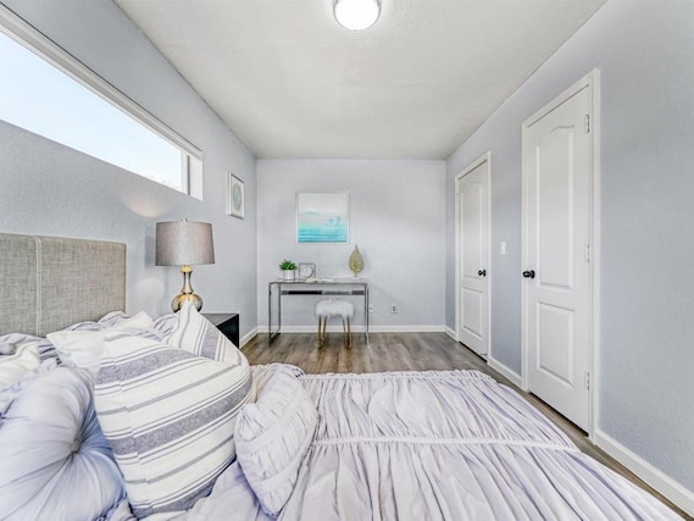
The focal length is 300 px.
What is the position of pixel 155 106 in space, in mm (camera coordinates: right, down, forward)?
(-1229, -991, 1946)

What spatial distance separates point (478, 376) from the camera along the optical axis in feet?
4.35

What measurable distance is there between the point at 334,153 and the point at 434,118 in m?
1.40

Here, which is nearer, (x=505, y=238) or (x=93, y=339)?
(x=93, y=339)

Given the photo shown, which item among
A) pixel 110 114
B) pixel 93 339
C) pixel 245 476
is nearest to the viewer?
pixel 245 476

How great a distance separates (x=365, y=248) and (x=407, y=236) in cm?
62

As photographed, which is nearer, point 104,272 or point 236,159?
point 104,272

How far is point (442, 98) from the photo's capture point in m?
2.53

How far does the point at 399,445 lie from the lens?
0.84 metres

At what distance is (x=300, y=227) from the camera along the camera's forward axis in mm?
4099

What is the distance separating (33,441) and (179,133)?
218cm

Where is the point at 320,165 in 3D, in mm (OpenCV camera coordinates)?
(-360, -1310, 4100)

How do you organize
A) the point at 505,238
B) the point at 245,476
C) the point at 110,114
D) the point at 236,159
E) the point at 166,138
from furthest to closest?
the point at 236,159 → the point at 505,238 → the point at 166,138 → the point at 110,114 → the point at 245,476

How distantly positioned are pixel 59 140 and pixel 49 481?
4.51 feet

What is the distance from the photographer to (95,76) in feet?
4.89

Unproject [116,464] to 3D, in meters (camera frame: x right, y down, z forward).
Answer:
(-0.52, 0.46, 0.69)

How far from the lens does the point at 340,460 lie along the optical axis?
2.55 ft

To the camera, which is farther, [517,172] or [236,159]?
[236,159]

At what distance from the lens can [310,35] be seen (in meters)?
1.82

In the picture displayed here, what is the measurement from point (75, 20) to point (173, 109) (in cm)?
76

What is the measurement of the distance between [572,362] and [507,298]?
806mm

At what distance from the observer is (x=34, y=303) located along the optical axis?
1.07m

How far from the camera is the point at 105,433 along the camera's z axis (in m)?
0.64
